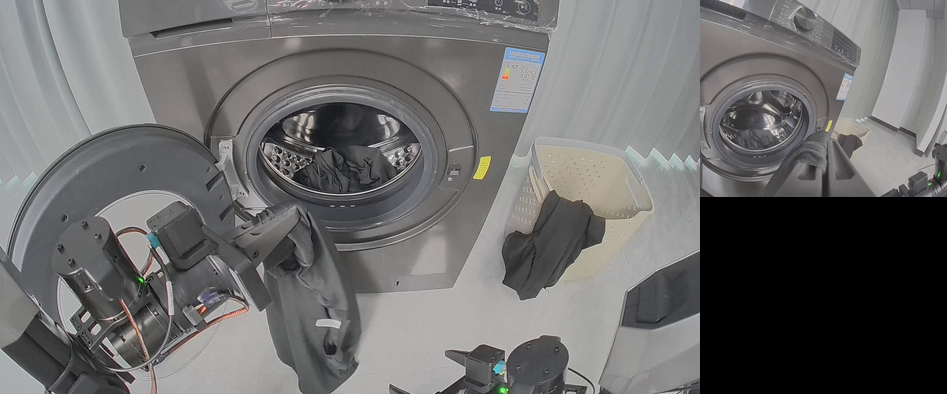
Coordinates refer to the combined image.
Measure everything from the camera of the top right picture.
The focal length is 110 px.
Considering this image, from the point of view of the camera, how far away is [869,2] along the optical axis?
1.109 metres

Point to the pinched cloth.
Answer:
[811,151]

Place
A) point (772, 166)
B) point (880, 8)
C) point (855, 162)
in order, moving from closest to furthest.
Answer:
point (772, 166)
point (855, 162)
point (880, 8)

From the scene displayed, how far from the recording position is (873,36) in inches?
56.40

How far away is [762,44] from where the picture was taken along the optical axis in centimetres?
19.8

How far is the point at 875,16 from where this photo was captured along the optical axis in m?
1.314

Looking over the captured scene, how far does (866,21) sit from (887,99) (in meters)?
1.769

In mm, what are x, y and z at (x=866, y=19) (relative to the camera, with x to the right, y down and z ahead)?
(605, -1059, 1189)

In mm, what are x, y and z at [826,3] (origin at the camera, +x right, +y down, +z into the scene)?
(29, -858, 768)

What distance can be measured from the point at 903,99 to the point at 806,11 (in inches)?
102.44

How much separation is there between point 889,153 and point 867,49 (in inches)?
58.16

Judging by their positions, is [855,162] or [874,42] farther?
[874,42]

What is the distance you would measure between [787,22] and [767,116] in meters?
0.562

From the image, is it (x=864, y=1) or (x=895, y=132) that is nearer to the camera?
(x=864, y=1)

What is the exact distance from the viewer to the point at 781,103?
63.3 centimetres

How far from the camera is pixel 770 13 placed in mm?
171

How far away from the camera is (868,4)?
3.663 ft

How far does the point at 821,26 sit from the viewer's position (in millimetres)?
268
